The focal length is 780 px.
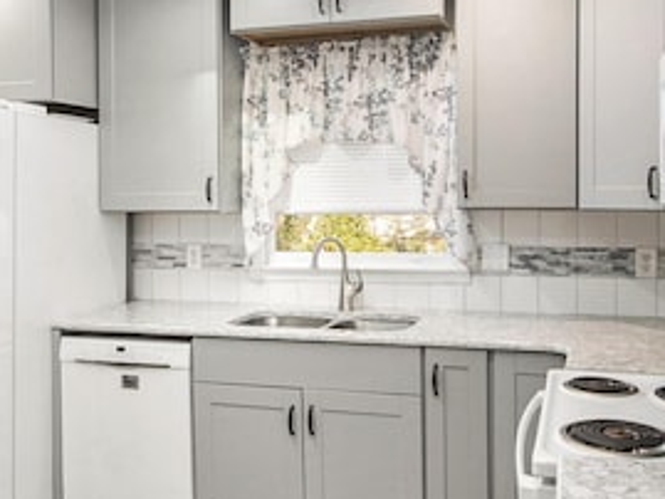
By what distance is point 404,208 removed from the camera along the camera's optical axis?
3.26 metres

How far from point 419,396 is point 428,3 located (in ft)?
4.64

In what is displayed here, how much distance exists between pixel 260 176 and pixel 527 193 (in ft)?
3.72

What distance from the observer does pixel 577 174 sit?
2.73m

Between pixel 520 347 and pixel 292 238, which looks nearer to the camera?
pixel 520 347

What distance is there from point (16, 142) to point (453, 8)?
1.74 metres

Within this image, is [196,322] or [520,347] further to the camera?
[196,322]

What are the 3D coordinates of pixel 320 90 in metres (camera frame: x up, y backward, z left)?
(0.68, -3.26, 0.05)

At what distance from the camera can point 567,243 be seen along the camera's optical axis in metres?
3.07

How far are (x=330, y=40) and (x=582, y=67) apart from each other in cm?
108

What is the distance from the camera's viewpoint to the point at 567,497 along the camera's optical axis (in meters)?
1.28

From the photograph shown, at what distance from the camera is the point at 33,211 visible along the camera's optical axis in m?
2.96

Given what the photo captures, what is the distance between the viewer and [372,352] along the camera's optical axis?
2713 mm

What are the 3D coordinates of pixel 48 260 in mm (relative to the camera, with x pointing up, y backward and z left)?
(-38, -3062, 1103)

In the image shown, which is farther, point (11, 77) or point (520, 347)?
point (11, 77)

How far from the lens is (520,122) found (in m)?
2.78

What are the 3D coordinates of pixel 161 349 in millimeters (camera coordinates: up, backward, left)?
(-368, -2940, 633)

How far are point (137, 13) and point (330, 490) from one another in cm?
206

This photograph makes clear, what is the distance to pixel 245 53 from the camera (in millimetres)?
3315

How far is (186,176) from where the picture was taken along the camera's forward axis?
3.23m

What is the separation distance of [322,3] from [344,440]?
1.63 meters
